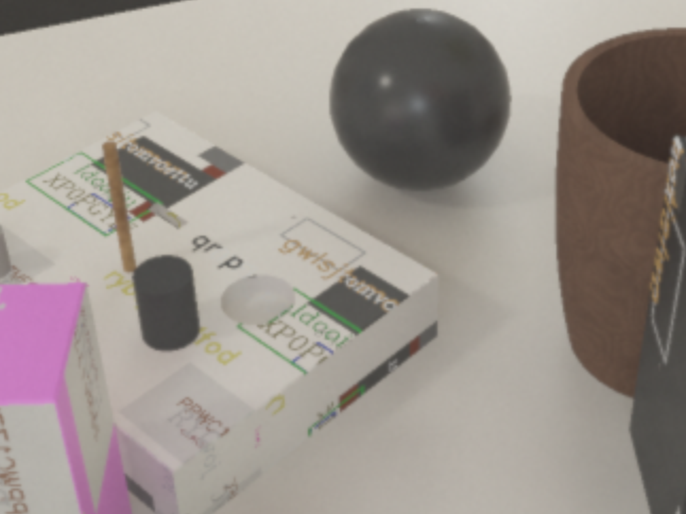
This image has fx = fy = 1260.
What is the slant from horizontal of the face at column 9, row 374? 0°
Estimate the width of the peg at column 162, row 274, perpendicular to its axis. 1.7 centimetres
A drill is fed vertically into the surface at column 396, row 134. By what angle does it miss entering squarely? 79°
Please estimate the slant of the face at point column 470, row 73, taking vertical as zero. 42°
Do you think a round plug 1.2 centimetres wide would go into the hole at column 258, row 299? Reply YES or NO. YES
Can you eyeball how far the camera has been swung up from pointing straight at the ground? 50°
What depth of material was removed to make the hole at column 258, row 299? 0.7 centimetres
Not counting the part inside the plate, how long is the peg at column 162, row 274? 2.2 centimetres
